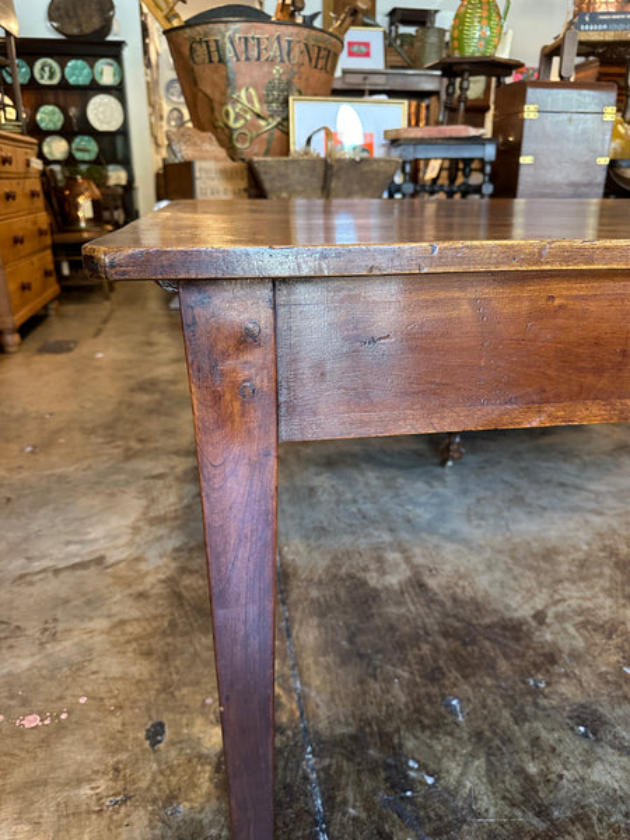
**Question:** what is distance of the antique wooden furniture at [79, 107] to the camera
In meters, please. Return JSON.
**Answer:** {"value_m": 5.00}

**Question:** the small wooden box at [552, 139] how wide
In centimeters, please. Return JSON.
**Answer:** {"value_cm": 45}

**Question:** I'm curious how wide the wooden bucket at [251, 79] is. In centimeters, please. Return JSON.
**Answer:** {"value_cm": 47}

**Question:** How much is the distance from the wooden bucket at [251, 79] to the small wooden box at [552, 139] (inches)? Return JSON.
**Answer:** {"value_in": 37}

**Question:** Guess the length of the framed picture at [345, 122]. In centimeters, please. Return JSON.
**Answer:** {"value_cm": 37}

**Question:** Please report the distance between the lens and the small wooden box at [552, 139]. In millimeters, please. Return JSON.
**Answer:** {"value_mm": 2707}

